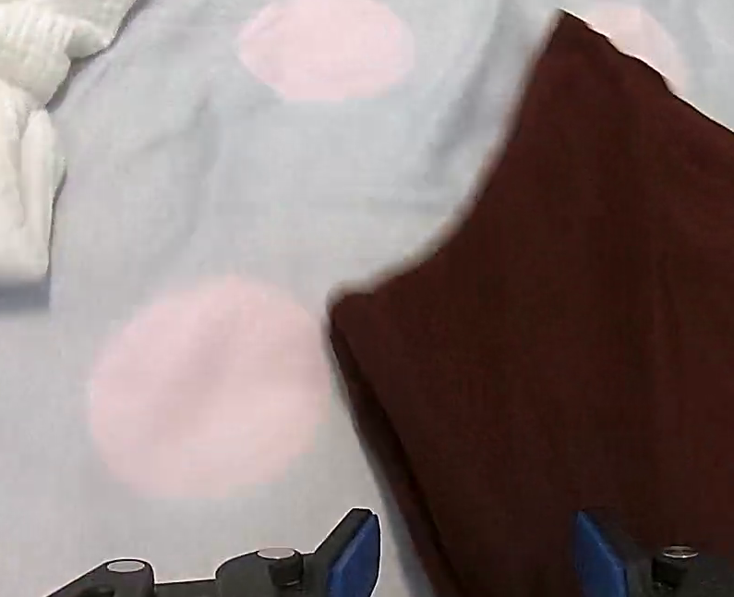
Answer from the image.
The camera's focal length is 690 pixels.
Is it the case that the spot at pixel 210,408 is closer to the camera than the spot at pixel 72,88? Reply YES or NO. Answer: YES
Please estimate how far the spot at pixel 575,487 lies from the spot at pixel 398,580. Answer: approximately 6.2 centimeters
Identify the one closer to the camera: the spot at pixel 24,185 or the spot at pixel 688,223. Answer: the spot at pixel 24,185
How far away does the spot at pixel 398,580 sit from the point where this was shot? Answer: approximately 18.1 centimeters
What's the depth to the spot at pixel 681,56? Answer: approximately 34.8 centimeters
